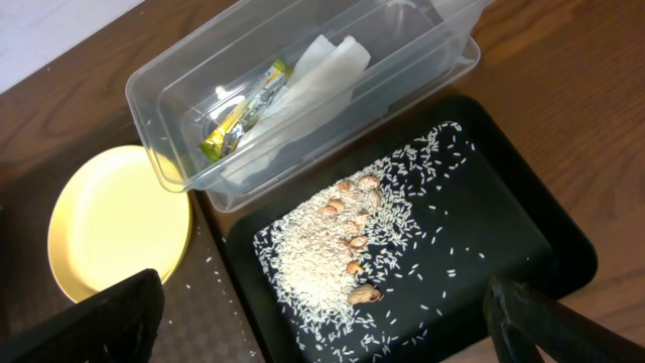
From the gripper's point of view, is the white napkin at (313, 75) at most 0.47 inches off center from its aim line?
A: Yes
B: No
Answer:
B: No
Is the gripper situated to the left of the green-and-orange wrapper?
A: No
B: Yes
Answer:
A: No
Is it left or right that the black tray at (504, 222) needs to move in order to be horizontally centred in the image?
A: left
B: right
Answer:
A: left
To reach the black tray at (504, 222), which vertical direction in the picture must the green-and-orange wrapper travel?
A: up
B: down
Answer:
B: down
